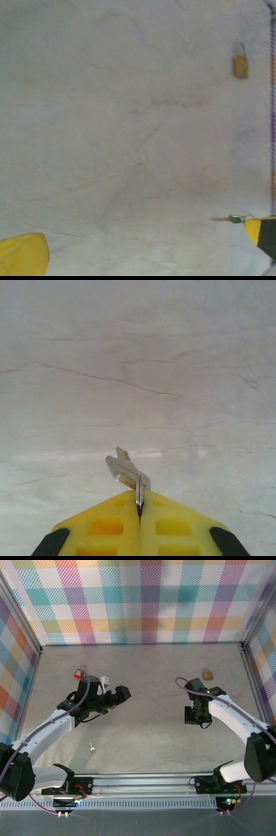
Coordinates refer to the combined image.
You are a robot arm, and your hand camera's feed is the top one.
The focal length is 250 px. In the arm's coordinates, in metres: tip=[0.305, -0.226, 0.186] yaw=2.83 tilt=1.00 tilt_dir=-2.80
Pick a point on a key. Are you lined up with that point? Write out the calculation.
Key: at (228, 218)
Spot straight below the gripper: (8, 208)
Offset right in the image ≈ 0.378 m
Offset up in the image ≈ -0.062 m
Image right, in the arm's axes = (cos(yaw), sin(yaw)) = (cos(2.83), sin(2.83)) = (-0.952, 0.307)
Image up, in the arm's axes = (-sin(yaw), cos(yaw)) = (-0.307, -0.952)
Move = offset right * image right + offset up * image up = 0.378 * (-0.952, 0.307) + (-0.062) * (-0.307, -0.952) = (-0.341, 0.175) m
Target = tip + move = (0.305, -0.226) + (-0.341, 0.175) = (-0.036, -0.051) m
Length of the move = sqrt((-0.341)^2 + 0.175^2) = 0.383 m
Lined up (within 0.02 m)? 0.383 >= 0.02, so no
